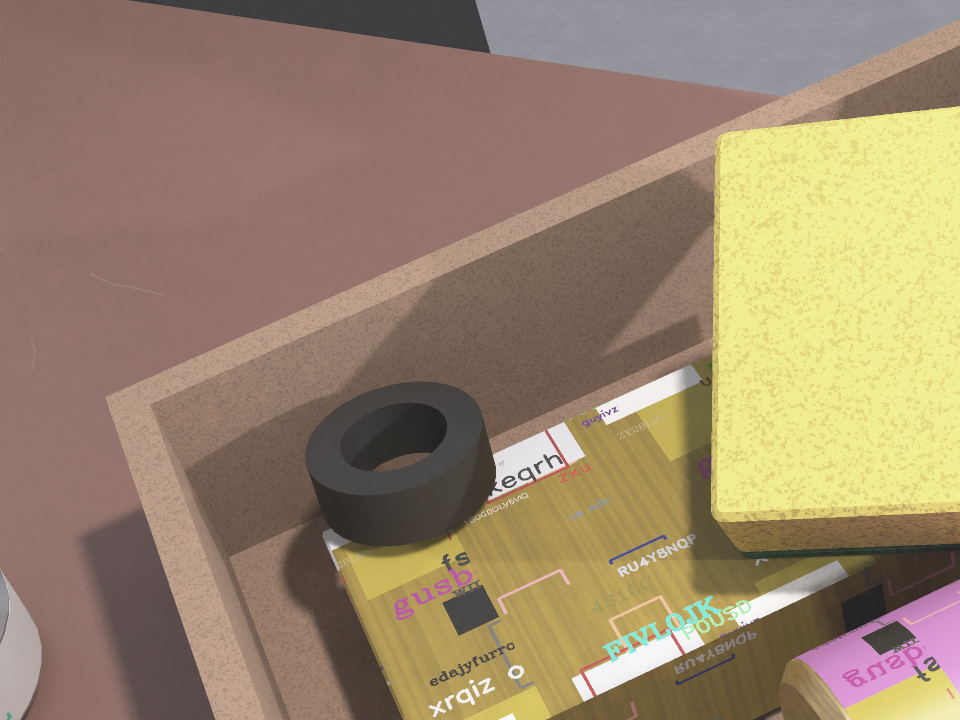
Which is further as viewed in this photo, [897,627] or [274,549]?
[274,549]

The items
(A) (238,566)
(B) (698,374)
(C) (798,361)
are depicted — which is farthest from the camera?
(A) (238,566)

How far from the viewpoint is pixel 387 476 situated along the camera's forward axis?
54.4 centimetres

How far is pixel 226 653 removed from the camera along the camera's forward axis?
0.497 m

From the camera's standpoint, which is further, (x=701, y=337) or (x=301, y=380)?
(x=701, y=337)

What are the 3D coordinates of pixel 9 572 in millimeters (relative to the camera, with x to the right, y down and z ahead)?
(-157, 71, 646)

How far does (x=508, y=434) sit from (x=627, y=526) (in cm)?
10.0

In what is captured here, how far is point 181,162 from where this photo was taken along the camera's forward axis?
791 mm

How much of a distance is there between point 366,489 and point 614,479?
0.071 m

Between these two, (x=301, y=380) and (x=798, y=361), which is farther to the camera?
(x=301, y=380)

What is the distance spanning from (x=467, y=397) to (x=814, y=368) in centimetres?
11.6

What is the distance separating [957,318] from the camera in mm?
485

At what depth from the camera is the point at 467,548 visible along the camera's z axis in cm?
54.8

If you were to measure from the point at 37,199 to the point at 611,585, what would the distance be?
372mm

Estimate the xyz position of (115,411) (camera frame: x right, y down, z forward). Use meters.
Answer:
(-0.109, 0.015, 0.575)

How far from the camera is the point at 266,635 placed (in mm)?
595

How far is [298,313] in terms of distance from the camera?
58.7 cm

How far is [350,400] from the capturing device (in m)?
0.578

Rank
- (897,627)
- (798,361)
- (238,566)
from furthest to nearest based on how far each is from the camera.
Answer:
(238,566) > (798,361) > (897,627)

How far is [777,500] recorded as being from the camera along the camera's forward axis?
0.483 metres

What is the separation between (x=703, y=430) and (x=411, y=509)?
8.8 cm

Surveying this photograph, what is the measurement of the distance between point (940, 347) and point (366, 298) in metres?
0.181

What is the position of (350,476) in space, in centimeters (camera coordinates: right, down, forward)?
(-3.7, 3.3, 54.7)
